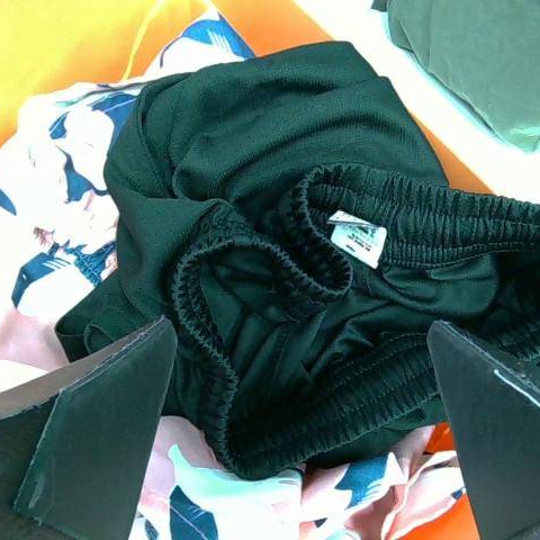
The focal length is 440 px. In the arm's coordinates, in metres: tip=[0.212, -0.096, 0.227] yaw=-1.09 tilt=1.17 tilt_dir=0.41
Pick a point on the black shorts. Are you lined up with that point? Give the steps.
Black shorts: pixel (320, 293)
Spot straight below the gripper: (273, 362)
Gap right in the picture ≈ 0.014 m
Gap up in the picture ≈ 0.025 m
Picture right, in the arm's axes = (cos(yaw), sin(yaw)) = (cos(-1.09), sin(-1.09)) = (0.462, -0.887)
Picture up, in the arm's axes = (-sin(yaw), cos(yaw)) = (0.887, 0.462)
Move = gap right × picture right + gap up × picture up = 0.014 × (0.462, -0.887) + 0.025 × (0.887, 0.462) = (0.029, -0.001) m
Target = tip + move = (0.212, -0.096) + (0.029, -0.001) = (0.241, -0.097) m
Distance to move = √(0.029² + (-0.001)²) = 0.029 m
Lined up (within 0.02 m)? 0.029 ≥ 0.02, so no
